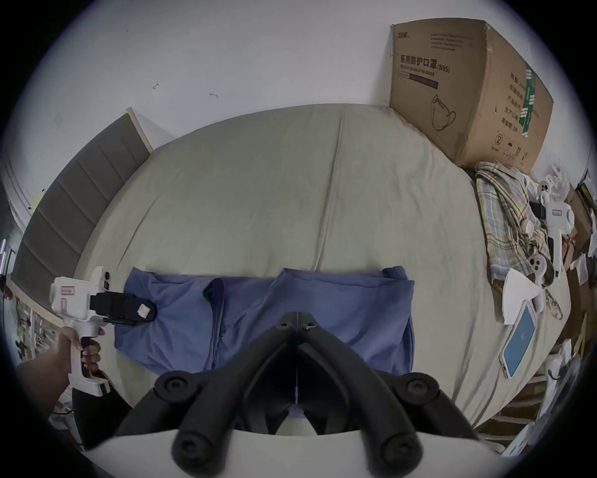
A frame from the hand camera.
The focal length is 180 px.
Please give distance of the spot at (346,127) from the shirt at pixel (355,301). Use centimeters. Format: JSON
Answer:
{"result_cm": 55.0}
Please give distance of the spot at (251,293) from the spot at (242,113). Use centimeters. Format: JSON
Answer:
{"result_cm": 95.2}
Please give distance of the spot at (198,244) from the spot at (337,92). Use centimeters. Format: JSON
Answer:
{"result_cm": 91.9}
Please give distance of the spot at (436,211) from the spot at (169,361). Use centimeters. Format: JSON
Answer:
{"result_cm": 50.4}
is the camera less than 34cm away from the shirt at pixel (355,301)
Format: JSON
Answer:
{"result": true}
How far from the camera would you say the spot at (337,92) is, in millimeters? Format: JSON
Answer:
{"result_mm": 672}
